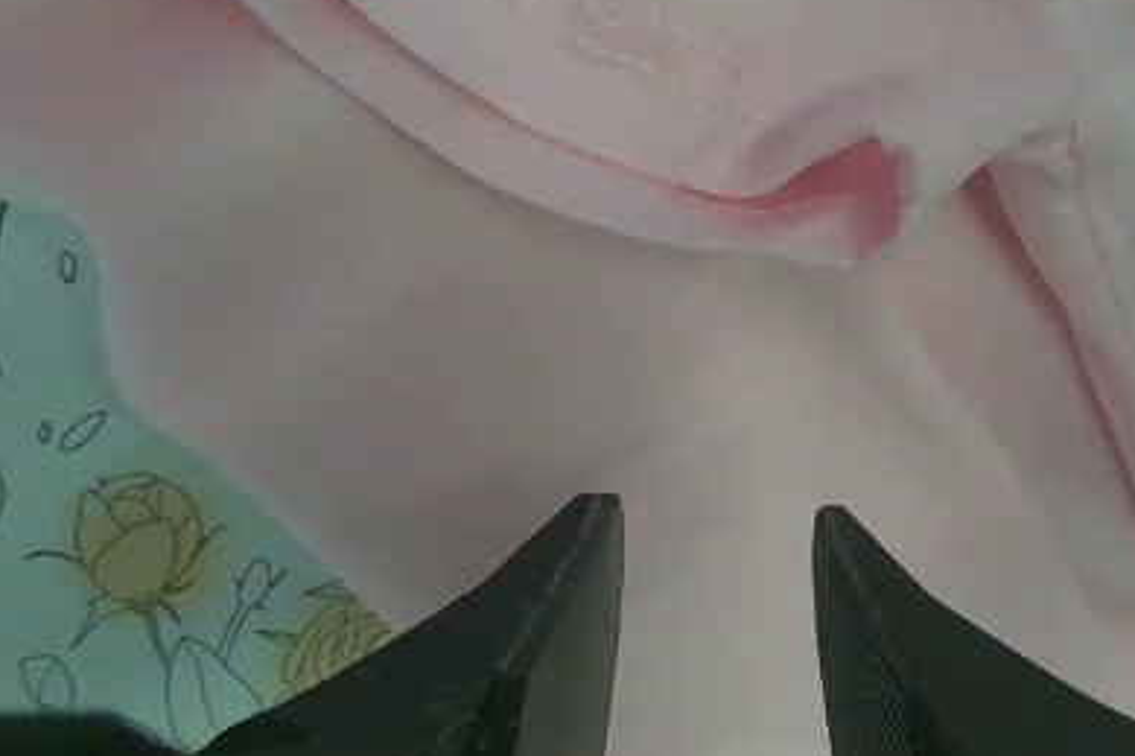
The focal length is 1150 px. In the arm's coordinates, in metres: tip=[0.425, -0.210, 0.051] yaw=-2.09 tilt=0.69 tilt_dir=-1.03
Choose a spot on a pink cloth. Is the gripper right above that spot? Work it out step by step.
Pink cloth: pixel (687, 59)
Where the gripper would land: (631, 446)
Gap right in the image ≈ 0.008 m
Gap up in the image ≈ 0.059 m
Image right, in the arm's axes = (cos(yaw), sin(yaw)) = (cos(-2.09), sin(-2.09)) = (-0.496, -0.868)
Image up, in the arm's axes = (-sin(yaw), cos(yaw)) = (0.868, -0.496)
Move = gap right × image right + gap up × image up = 0.008 × (-0.496, -0.868) + 0.059 × (0.868, -0.496) = (0.047, -0.036) m
New position = tip + move = (0.425, -0.210) + (0.047, -0.036) = (0.472, -0.246) m
Length of the move = √(0.047² + (-0.036)²) = 0.059 m
Lined up (within 0.02 m)? 0.059 ≥ 0.02, so no
